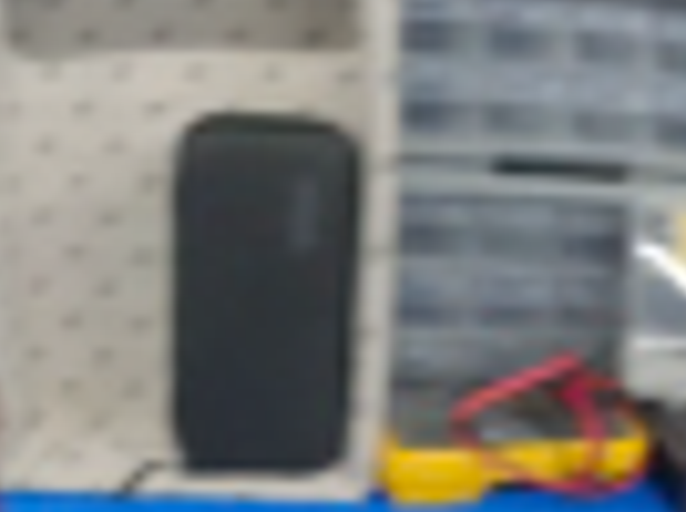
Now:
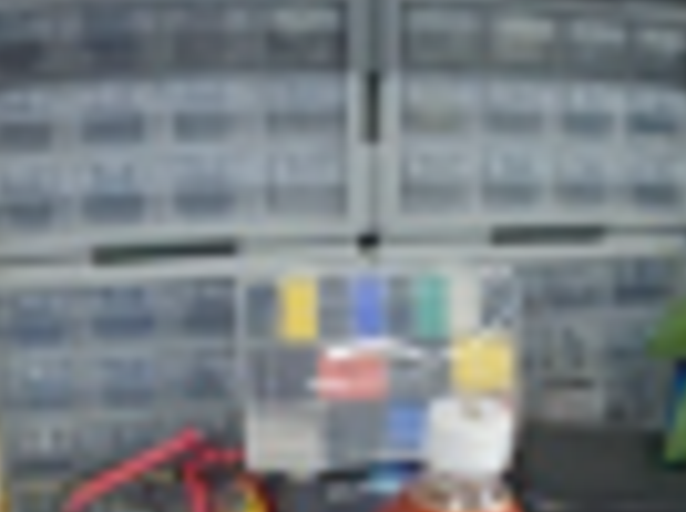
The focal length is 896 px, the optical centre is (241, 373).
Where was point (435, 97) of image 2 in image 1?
out of view
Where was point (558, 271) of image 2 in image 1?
out of view
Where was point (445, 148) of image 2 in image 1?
out of view
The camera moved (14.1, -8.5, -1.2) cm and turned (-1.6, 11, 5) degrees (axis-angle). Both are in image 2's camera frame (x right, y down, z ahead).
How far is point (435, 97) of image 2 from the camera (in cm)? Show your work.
Match in image 1: out of view, so can't triangulate
Depth ≈ 59.1 cm
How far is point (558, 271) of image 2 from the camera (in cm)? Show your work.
Match in image 1: out of view, so can't triangulate
Depth ≈ 65.5 cm
